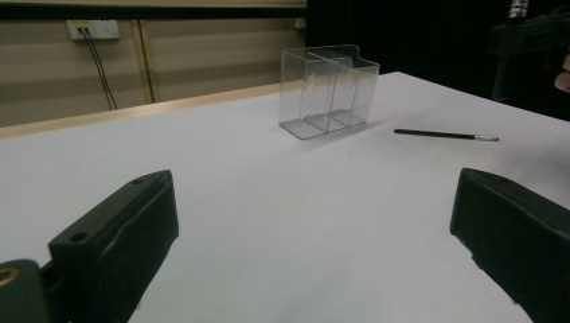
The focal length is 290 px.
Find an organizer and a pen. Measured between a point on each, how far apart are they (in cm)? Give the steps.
Organizer: at (330, 78), depth ≈ 34.6 cm
Pen: at (405, 131), depth ≈ 40.9 cm
Gap in the image plane ≈ 12.9 cm
Depth gap = 40.9 - 34.6 = 6.3 cm
Total distance = √(gap in the image plane² + depth gap²) = √(12.9² + 6.3²) = 14.4 cm
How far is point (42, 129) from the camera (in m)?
0.397
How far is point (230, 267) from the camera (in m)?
0.204
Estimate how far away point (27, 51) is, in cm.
106.9
